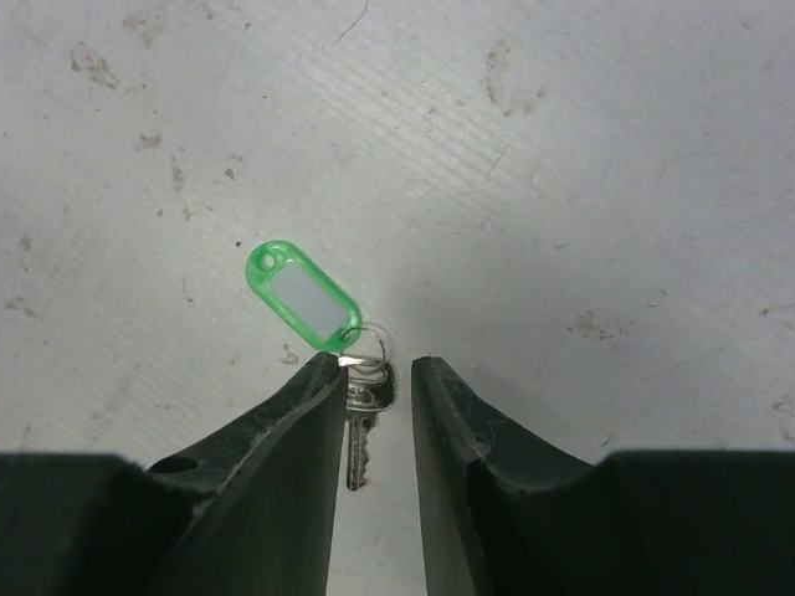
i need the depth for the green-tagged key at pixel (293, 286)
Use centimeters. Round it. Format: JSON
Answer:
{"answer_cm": 20}
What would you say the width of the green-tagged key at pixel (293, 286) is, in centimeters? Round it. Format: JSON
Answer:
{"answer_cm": 2}
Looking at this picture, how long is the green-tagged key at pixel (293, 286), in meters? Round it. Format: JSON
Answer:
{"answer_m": 0.05}
